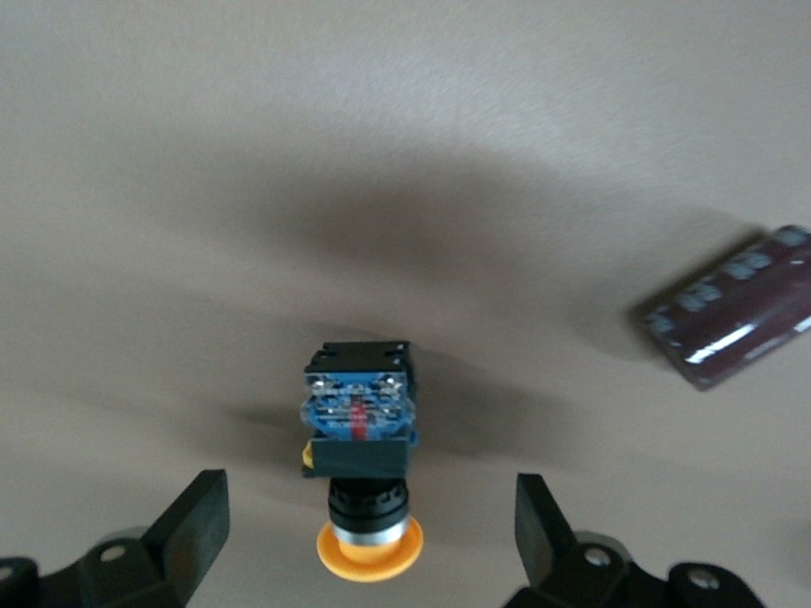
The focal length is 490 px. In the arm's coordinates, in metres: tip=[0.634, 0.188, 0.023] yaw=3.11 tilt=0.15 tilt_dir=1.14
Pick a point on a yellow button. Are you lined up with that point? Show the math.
Yellow button: pixel (366, 475)
Spot straight below the gripper: (376, 483)
Gap right in the picture ≈ -0.003 m
Gap up in the picture ≈ 0.003 m
Picture right, in the arm's axes = (cos(yaw), sin(yaw)) = (cos(3.11), sin(3.11)) = (-1.000, 0.032)
Picture up, in the arm's axes = (-sin(yaw), cos(yaw)) = (-0.032, -1.000)
Move = gap right · picture right + gap up · picture up = -0.003 · (-1.000, 0.032) + 0.003 · (-0.032, -1.000) = (0.003, -0.003) m
Goal = tip + move = (0.634, 0.188) + (0.003, -0.003) = (0.637, 0.185) m
Length of the move = √(0.003² + (-0.003)²) = 0.004 m
Lined up (within 0.02 m)? 0.004 < 0.02, so yes
